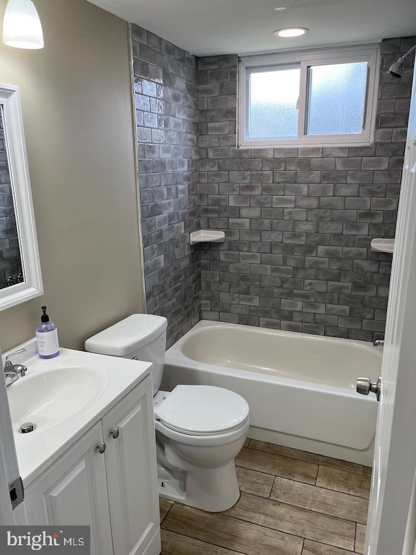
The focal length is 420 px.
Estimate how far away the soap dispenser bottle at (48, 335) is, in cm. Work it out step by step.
Endpoints: (43, 306), (49, 358)
Actual size ≈ 21.3 cm
Apparent size = √((49 − 43)² + (358 − 306)²) = 52 px
Depth = focal length × actual size ÷ apparent size = 420 × 21.3 ÷ 52 = 172.0 cm
